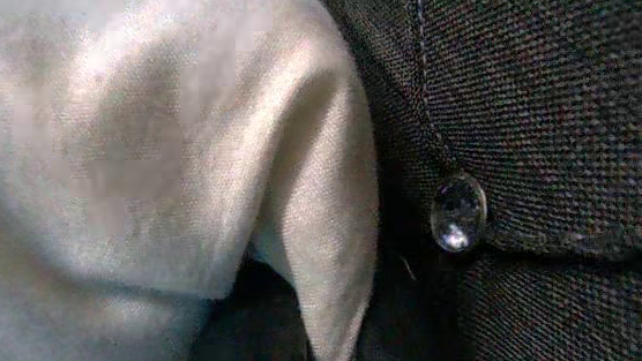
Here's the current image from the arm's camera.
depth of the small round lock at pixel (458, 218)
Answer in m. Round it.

0.07 meters

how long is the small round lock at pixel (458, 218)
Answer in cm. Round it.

1 centimeter

